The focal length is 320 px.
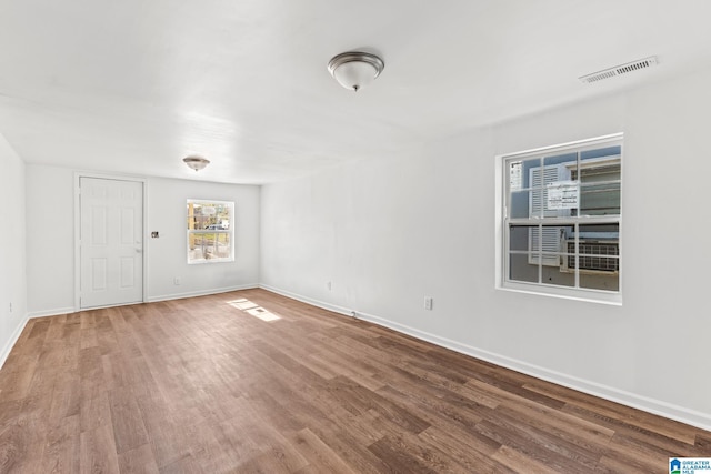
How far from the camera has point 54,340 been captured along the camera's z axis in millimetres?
3828

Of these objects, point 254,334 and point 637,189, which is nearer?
point 637,189

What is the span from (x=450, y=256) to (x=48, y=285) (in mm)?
5949

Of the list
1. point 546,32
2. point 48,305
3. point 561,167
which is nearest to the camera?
point 546,32

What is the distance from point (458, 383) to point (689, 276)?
5.91 feet

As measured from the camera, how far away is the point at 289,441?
6.63ft

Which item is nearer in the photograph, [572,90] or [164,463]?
[164,463]

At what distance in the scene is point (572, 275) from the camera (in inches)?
117

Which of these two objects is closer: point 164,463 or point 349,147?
point 164,463

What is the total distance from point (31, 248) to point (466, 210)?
20.2 feet

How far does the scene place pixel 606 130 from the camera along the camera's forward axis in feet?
8.23

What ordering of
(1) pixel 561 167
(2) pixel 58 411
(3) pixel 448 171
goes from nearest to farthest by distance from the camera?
1. (2) pixel 58 411
2. (1) pixel 561 167
3. (3) pixel 448 171

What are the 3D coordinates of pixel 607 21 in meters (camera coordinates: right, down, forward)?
(1.23, -1.05, 1.57)

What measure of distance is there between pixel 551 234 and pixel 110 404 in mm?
3951

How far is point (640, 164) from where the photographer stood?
93.7 inches

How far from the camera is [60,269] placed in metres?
5.00

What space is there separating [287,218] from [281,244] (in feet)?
1.94

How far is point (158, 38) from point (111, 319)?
181 inches

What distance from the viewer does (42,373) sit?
295cm

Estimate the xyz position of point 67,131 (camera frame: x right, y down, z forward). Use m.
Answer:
(-2.89, -1.06, 3.21)

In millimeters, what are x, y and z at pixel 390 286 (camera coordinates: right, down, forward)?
(467, 668, 4273)

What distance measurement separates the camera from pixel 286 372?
2.97m

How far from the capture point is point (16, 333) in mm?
3875
